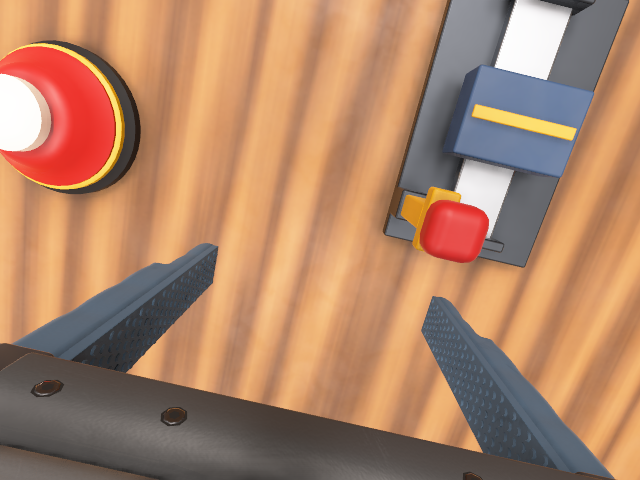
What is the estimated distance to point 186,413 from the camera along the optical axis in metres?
0.066

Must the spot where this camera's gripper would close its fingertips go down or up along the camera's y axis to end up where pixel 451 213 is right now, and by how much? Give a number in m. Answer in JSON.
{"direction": "up", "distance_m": 0.041}

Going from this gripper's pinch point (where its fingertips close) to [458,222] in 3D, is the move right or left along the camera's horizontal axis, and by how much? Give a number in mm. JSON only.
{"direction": "right", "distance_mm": 62}

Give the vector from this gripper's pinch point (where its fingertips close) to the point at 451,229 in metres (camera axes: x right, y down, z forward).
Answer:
(0.059, -0.034, -0.049)

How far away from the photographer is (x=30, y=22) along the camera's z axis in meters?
0.265

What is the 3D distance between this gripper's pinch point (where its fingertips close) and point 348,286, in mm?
103

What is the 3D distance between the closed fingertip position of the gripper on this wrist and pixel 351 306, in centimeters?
11.2

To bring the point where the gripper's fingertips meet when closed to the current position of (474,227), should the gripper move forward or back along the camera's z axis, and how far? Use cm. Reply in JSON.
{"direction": "back", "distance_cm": 5.0}

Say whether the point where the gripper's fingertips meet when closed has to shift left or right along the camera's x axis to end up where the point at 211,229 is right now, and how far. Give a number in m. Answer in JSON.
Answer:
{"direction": "left", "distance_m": 0.095}

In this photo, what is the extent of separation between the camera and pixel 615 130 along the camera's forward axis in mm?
268

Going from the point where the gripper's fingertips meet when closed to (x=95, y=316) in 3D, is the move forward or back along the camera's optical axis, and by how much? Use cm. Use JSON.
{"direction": "back", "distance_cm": 9.9}

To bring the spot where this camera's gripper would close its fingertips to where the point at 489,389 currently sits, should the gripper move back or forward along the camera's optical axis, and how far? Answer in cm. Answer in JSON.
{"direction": "back", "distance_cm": 7.9}

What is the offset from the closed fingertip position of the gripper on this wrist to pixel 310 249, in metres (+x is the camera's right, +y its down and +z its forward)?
(-0.009, -0.021, 0.093)

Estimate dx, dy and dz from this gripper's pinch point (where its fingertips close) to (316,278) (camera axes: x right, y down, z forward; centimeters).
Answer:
(-0.4, 0.5, 9.9)

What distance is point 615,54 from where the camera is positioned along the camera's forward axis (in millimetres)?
256

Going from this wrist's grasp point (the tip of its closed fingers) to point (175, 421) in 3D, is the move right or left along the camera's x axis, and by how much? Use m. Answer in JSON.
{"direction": "left", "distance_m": 0.028}

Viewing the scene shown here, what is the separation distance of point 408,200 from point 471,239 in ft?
0.271

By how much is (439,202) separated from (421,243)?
2.1 centimetres

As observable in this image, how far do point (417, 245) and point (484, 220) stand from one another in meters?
0.043

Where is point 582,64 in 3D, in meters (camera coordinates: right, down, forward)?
(0.188, -0.126, 0.247)
